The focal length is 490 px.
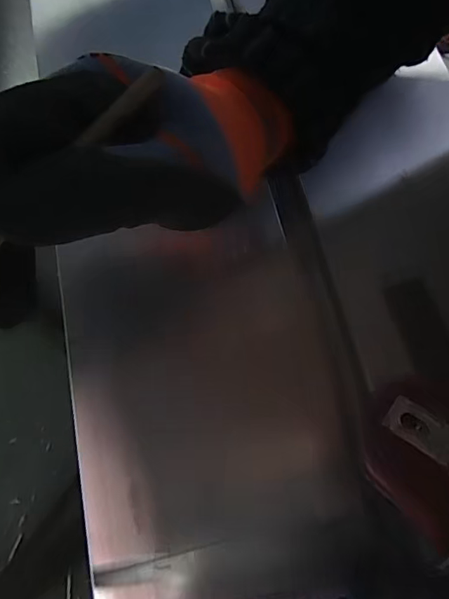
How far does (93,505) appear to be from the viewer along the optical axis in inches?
11.69

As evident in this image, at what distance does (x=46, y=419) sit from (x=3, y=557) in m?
0.191

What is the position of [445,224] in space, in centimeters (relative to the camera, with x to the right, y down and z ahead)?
(16.0, -5.8, 36.3)

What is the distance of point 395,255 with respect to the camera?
370mm

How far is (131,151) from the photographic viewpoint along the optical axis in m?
0.158

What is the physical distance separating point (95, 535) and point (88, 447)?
0.045m

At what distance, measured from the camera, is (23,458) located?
839mm

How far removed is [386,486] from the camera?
0.265 meters

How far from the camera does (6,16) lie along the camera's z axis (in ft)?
3.189

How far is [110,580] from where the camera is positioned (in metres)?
0.281

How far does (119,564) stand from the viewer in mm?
284

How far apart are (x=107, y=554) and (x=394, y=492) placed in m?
0.149

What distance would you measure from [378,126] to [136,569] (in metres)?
0.450

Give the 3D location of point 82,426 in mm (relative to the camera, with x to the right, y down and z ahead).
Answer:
(-85, 72, 312)

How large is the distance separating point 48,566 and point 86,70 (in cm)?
83.8

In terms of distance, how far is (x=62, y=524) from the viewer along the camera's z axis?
84.1 cm

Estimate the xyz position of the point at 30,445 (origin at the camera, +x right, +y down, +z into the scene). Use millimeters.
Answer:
(-315, 224, 846)

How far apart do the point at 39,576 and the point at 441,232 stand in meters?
0.770
